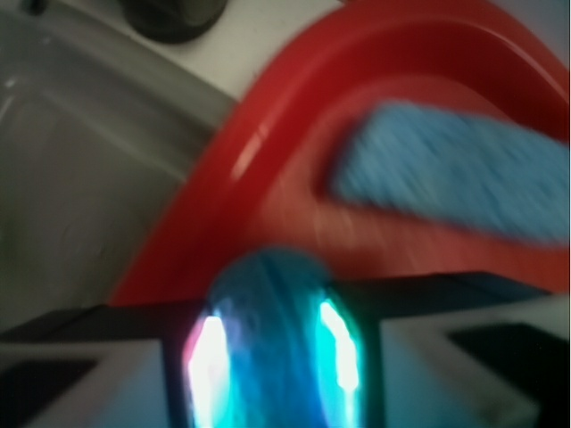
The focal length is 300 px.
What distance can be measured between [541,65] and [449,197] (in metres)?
0.050

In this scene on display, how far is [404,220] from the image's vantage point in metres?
0.086

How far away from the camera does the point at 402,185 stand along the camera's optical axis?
68 millimetres

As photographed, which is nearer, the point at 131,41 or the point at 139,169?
the point at 131,41

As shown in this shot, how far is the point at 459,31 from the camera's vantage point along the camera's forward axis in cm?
7.2

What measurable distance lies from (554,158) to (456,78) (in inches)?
1.39

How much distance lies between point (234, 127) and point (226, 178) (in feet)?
0.042

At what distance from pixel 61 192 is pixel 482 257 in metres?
0.190

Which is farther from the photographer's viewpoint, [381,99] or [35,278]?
[35,278]

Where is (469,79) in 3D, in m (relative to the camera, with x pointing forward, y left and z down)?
(0.082, -0.058, -0.041)

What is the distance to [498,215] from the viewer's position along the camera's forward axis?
0.218 feet

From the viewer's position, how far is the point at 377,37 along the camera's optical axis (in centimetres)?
7.3

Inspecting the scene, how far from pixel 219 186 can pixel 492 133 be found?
0.067 m

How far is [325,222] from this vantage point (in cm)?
8.6

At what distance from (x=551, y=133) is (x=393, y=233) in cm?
5.7

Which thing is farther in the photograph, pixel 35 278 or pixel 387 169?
pixel 35 278

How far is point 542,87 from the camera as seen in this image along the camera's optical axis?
0.074m

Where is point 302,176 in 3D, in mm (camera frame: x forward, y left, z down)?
(86, -9, -12)

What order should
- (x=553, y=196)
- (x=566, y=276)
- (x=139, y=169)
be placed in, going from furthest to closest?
(x=139, y=169)
(x=566, y=276)
(x=553, y=196)

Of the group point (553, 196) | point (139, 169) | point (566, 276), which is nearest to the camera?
point (553, 196)

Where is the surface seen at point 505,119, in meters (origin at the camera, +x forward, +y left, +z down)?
(0.084, -0.072, -0.030)

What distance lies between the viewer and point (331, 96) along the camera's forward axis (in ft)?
0.266

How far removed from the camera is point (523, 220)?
6.6cm
